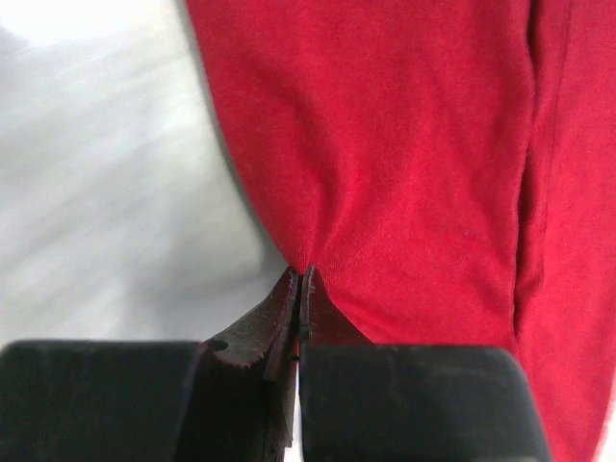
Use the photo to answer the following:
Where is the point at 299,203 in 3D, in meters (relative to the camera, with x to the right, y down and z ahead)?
(-0.006, -0.010, 0.145)

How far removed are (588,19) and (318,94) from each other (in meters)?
0.16

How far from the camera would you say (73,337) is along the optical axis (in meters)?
0.13

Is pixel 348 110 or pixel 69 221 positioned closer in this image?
pixel 69 221

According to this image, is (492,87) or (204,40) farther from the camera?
(492,87)

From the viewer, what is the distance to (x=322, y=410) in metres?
0.03

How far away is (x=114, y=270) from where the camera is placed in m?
0.13

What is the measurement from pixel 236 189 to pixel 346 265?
0.06 metres

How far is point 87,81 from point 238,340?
0.09m

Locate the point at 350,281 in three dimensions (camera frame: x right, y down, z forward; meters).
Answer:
(0.015, 0.023, 0.167)

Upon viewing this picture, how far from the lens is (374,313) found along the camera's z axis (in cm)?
17.9

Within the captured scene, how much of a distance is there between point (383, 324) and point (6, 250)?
0.15 meters

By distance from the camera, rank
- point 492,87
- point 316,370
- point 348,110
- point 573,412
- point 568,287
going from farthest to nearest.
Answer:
point 573,412
point 568,287
point 492,87
point 348,110
point 316,370

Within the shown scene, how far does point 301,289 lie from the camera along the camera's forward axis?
11.9 cm

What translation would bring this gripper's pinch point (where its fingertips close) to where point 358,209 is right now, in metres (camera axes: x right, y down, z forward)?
(0.024, -0.027, 0.012)

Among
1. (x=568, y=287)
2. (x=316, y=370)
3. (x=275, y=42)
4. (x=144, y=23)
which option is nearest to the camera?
(x=316, y=370)

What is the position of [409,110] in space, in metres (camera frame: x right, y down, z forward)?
(0.042, -0.053, 0.167)

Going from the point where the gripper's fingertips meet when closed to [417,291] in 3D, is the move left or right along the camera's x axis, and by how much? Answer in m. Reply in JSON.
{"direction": "right", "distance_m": 0.056}

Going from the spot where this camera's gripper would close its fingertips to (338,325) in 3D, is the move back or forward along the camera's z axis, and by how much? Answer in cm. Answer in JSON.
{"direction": "back", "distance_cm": 6.1}

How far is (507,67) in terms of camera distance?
184mm

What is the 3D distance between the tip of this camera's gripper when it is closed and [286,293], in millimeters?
37

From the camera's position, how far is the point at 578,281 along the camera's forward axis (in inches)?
9.70

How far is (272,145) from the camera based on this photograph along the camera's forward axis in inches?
5.44

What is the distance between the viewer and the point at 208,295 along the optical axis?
144 mm

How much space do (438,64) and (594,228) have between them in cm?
15.7

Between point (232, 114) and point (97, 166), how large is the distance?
0.05 m
